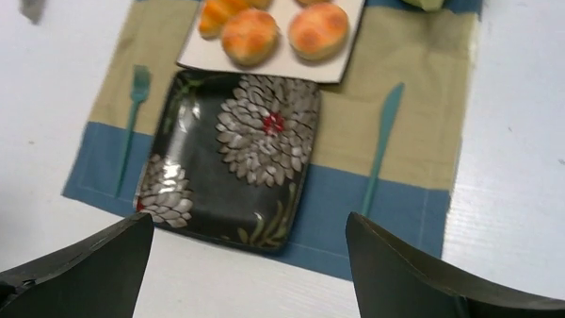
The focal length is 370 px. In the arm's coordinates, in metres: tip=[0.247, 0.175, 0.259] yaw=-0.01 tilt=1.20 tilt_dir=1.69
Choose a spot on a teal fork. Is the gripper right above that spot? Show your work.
Teal fork: pixel (141, 86)
Going straight down, the gripper lands at: (334, 264)
Gap right in the image ≈ -0.245 m
Gap up in the image ≈ 0.238 m
Image right, in the arm's axes = (cos(yaw), sin(yaw)) = (cos(-0.01), sin(-0.01)) = (1.000, -0.010)
Image up, in the arm's axes = (-sin(yaw), cos(yaw)) = (0.010, 1.000)
Move = gap right * image right + gap up * image up = -0.245 * (1.000, -0.010) + 0.238 * (0.010, 1.000) = (-0.243, 0.240) m
Target = tip + move = (0.247, 0.175) + (-0.243, 0.240) = (0.004, 0.415) m
Length of the move = sqrt((-0.243)^2 + 0.240^2) = 0.342 m
Lined up (within 0.02 m)? 0.342 >= 0.02, so no
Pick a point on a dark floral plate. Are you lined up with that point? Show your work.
Dark floral plate: pixel (224, 171)
Going straight down, the gripper lands at: (334, 264)
Gap right in the image ≈ -0.119 m
Gap up in the image ≈ 0.106 m
Image right, in the arm's axes = (cos(yaw), sin(yaw)) = (cos(-0.01), sin(-0.01)) = (1.000, -0.010)
Image up, in the arm's axes = (-sin(yaw), cos(yaw)) = (0.010, 1.000)
Move = gap right * image right + gap up * image up = -0.119 * (1.000, -0.010) + 0.106 * (0.010, 1.000) = (-0.118, 0.107) m
Target = tip + move = (0.247, 0.175) + (-0.118, 0.107) = (0.129, 0.282) m
Length of the move = sqrt((-0.118)^2 + 0.107^2) = 0.159 m
Lined up (within 0.02 m)? 0.159 >= 0.02, so no
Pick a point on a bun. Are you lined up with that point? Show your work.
Bun: pixel (318, 30)
Going straight down, the gripper lands at: (334, 264)
Gap right in the image ≈ 0.003 m
Gap up in the image ≈ 0.237 m
Image right, in the arm's axes = (cos(yaw), sin(yaw)) = (cos(-0.01), sin(-0.01)) = (1.000, -0.010)
Image up, in the arm's axes = (-sin(yaw), cos(yaw)) = (0.010, 1.000)
Move = gap right * image right + gap up * image up = 0.003 * (1.000, -0.010) + 0.237 * (0.010, 1.000) = (0.005, 0.237) m
Target = tip + move = (0.247, 0.175) + (0.005, 0.237) = (0.252, 0.412) m
Length of the move = sqrt(0.005^2 + 0.237^2) = 0.237 m
Lined up (within 0.02 m)? 0.237 >= 0.02, so no
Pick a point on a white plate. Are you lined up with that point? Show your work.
White plate: pixel (203, 54)
Going straight down, the gripper lands at: (334, 264)
Gap right in the image ≈ -0.149 m
Gap up in the image ≈ 0.261 m
Image right, in the arm's axes = (cos(yaw), sin(yaw)) = (cos(-0.01), sin(-0.01)) = (1.000, -0.010)
Image up, in the arm's axes = (-sin(yaw), cos(yaw)) = (0.010, 1.000)
Move = gap right * image right + gap up * image up = -0.149 * (1.000, -0.010) + 0.261 * (0.010, 1.000) = (-0.146, 0.262) m
Target = tip + move = (0.247, 0.175) + (-0.146, 0.262) = (0.101, 0.437) m
Length of the move = sqrt((-0.146)^2 + 0.262^2) = 0.300 m
Lined up (within 0.02 m)? 0.300 >= 0.02, so no
